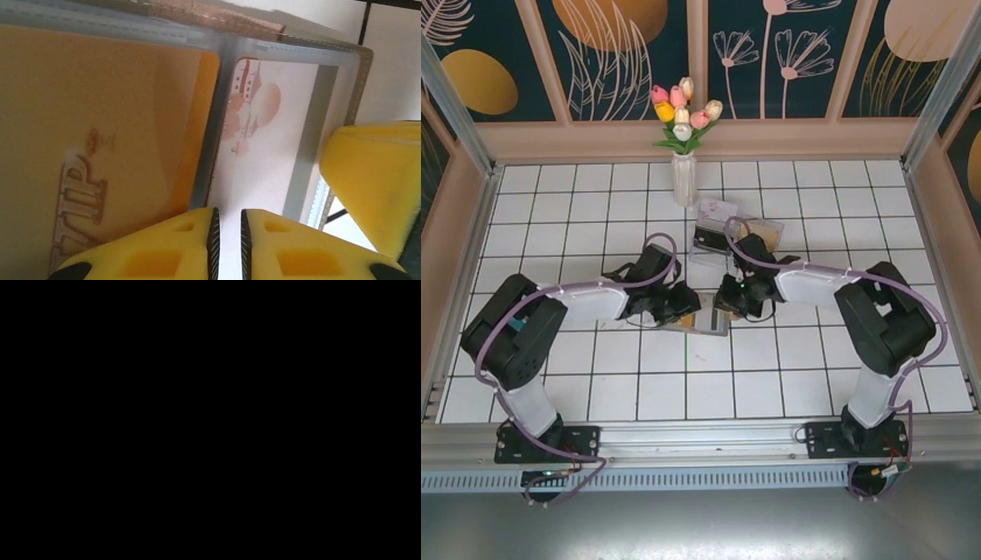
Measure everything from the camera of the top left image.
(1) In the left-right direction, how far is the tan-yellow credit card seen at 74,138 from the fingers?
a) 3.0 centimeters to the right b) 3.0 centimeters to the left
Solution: b) 3.0 centimeters to the left
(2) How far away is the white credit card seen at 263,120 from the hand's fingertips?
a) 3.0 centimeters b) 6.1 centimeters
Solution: a) 3.0 centimeters
